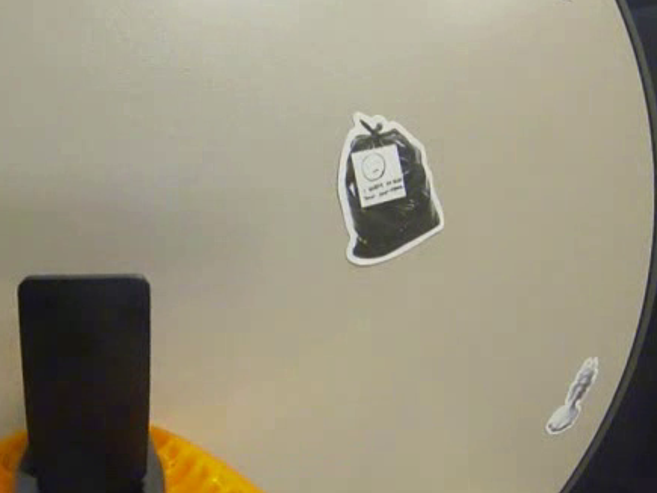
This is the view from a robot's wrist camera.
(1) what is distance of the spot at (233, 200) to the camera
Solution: 143 millimeters.
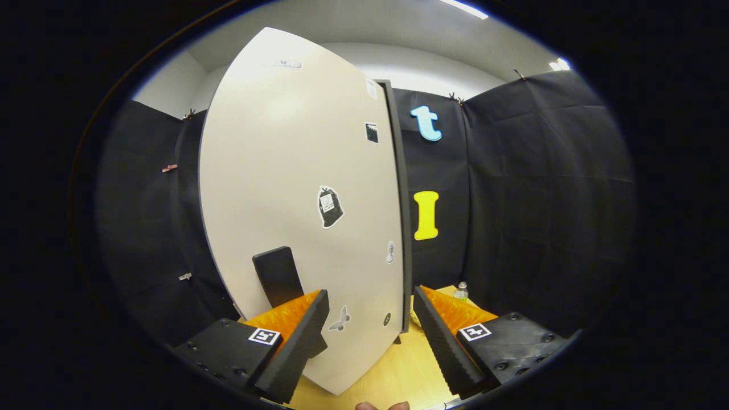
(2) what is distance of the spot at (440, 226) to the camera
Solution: 1117 millimeters.
